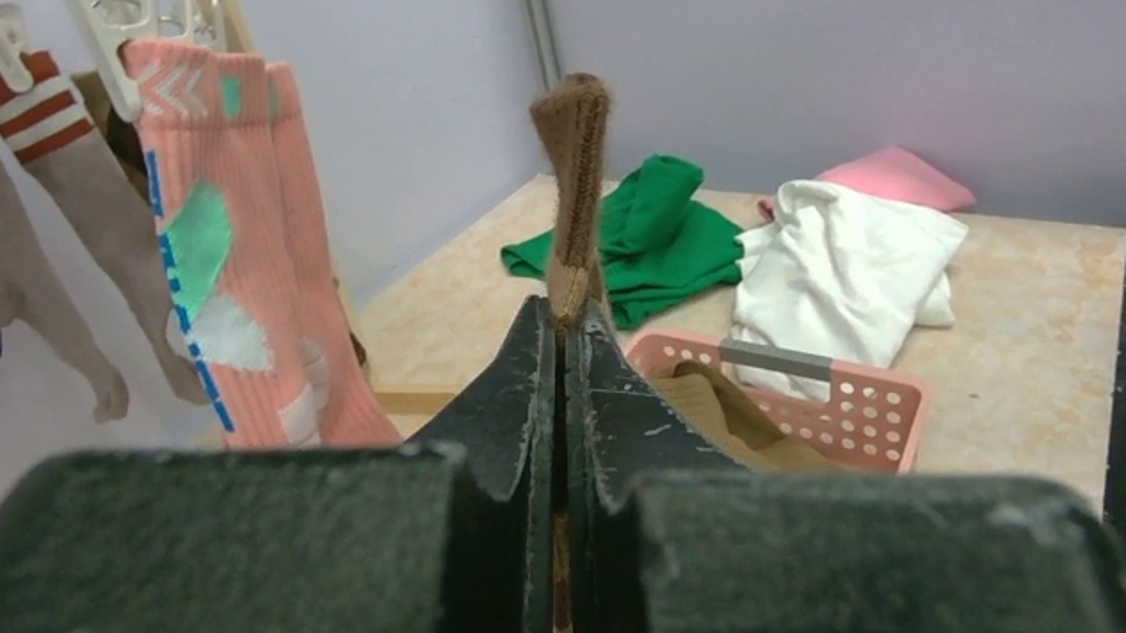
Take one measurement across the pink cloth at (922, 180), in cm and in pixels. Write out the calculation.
Real size ≈ 13.4 cm
Edges: (849, 162), (971, 192)
Apparent size = √((971 - 849)² + (192 - 162)²) = 126 px
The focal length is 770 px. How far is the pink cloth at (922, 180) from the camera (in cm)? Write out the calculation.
Distance from the camera = focal length × real size / apparent size = 770 × 13.4 / 126 = 81.9 cm
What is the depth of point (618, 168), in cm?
114.8
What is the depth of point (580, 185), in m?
0.130
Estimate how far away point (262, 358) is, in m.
0.262
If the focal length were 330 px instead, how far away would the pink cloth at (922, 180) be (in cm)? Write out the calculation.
Distance from the camera = focal length × real size / apparent size = 330 × 13.4 / 126 = 35.1 cm
